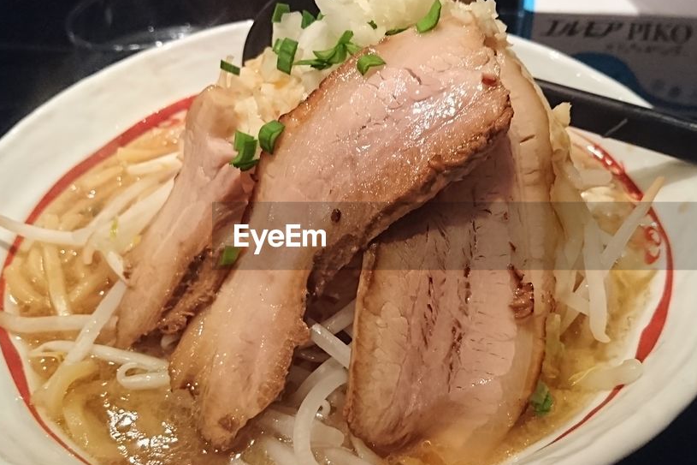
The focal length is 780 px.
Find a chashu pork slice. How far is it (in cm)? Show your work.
Position in the image: (341, 199)
Opposite edges: (197, 422), (473, 24)
Apparent size = √((473 - 197)² + (422 - 24)²) = 484 px
True size ≈ 11.5 cm
Depth = focal length · true size / apparent size = 780 · 11.5 / 484 = 18.5 cm
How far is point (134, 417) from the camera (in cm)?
19.8
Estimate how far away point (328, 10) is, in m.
0.207
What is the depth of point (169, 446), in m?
0.190
